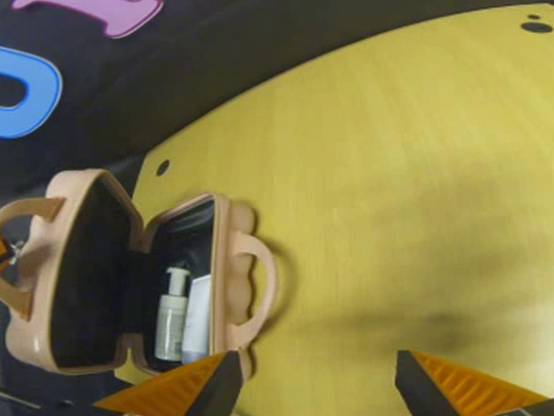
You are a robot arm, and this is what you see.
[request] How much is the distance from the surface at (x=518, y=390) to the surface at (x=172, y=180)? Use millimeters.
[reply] 681
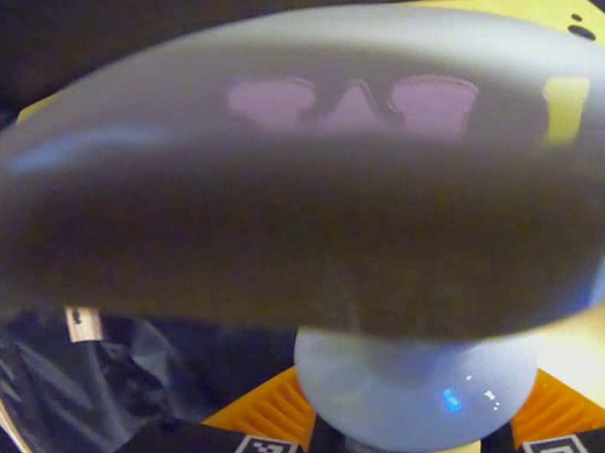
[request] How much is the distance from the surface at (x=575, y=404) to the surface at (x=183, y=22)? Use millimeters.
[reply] 543
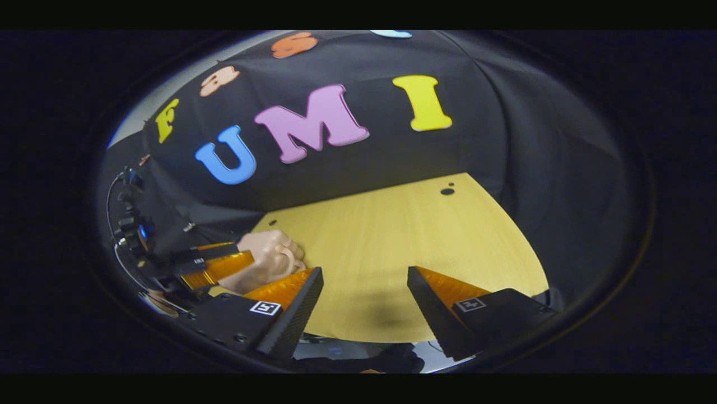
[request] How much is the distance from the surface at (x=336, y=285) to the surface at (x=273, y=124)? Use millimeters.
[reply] 656
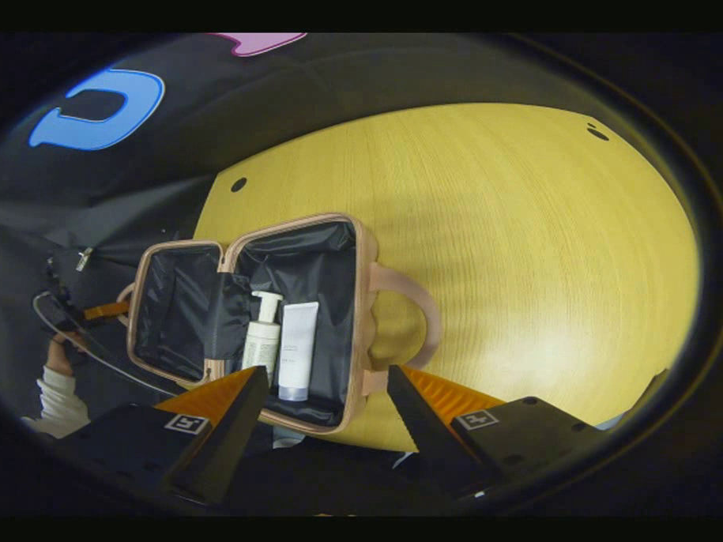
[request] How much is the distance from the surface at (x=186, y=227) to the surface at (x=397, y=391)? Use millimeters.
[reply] 713
